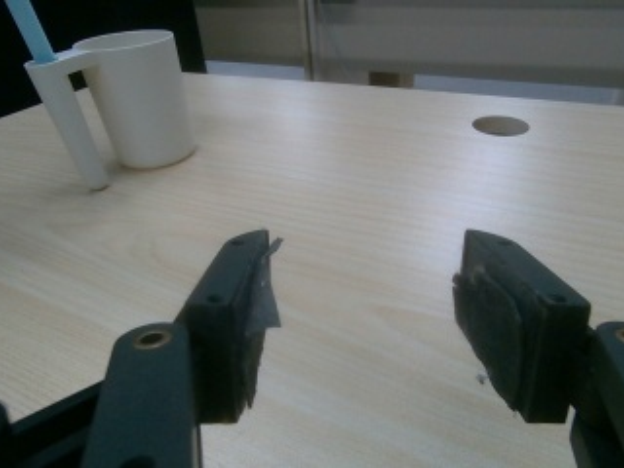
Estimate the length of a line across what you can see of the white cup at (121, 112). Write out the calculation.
Physical span ≈ 10.5 cm
Edges: (95, 38), (140, 167)
Span in the image = √((140 - 95)² + (167 - 38)²) = 137 px
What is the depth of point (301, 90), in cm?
51.0
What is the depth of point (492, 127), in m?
0.39
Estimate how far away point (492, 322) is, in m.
0.09
